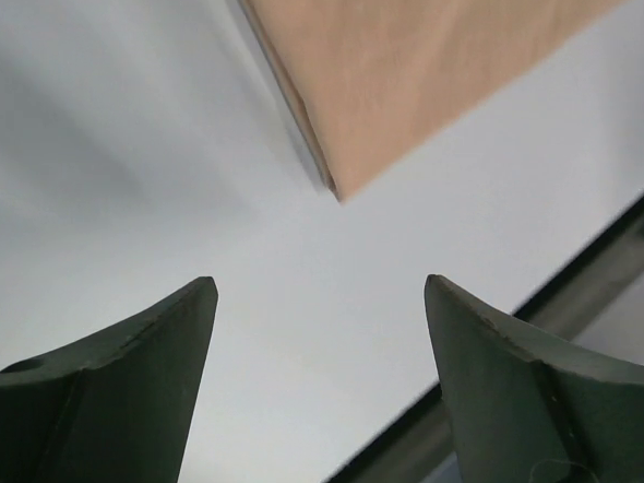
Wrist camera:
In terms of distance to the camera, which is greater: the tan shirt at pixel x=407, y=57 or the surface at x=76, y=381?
The tan shirt at pixel x=407, y=57.
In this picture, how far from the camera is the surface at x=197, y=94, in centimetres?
16.1 centimetres from the camera.
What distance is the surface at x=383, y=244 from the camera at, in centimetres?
Roughly 25.6 centimetres.
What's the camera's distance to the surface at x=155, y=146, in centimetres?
Close to 16.3 centimetres.
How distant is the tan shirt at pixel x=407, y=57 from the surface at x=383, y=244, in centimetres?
About 10.7 centimetres, straight-line.
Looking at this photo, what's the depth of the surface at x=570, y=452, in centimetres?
Looks like 6.4 centimetres.
